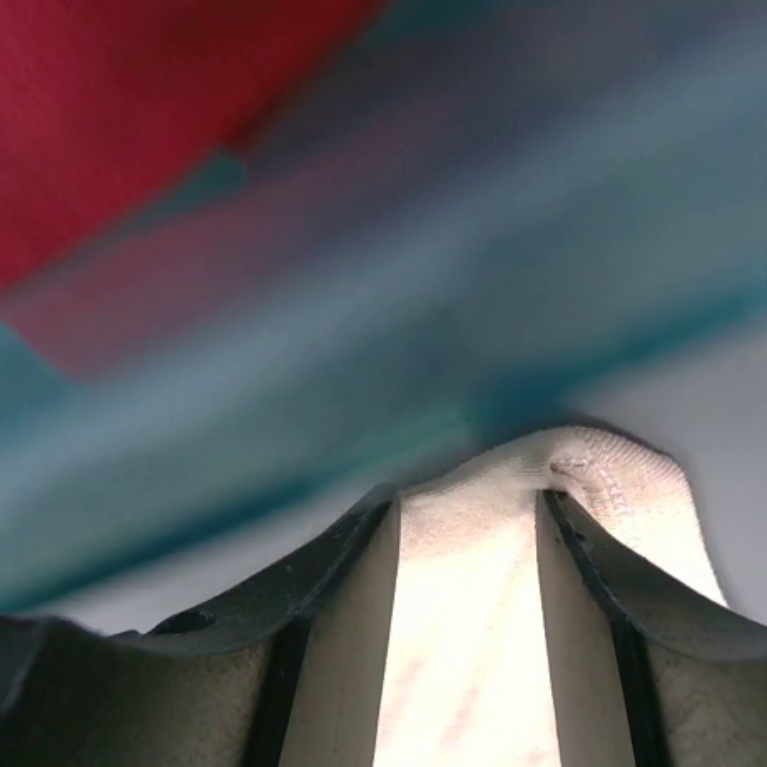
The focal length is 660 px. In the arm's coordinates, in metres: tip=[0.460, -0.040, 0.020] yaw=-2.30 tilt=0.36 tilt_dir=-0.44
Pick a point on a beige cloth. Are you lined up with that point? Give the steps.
Beige cloth: pixel (467, 719)
Spot straight below the gripper: (466, 495)
Offset right in the picture ≈ 0.001 m
Offset up in the picture ≈ -0.076 m
Picture right, in the arm's axes = (cos(yaw), sin(yaw)) = (cos(-2.30), sin(-2.30)) = (-0.666, -0.746)
Picture up, in the arm's axes = (-sin(yaw), cos(yaw)) = (0.746, -0.666)
Move = offset right × picture right + offset up × picture up = 0.001 × (-0.666, -0.746) + (-0.076) × (0.746, -0.666) = (-0.057, 0.050) m
Goal = tip + move = (0.460, -0.040) + (-0.057, 0.050) = (0.403, 0.010) m
Distance to move = √((-0.057)² + 0.050²) = 0.076 m
Lined up (within 0.02 m)? 0.076 ≥ 0.02, so no
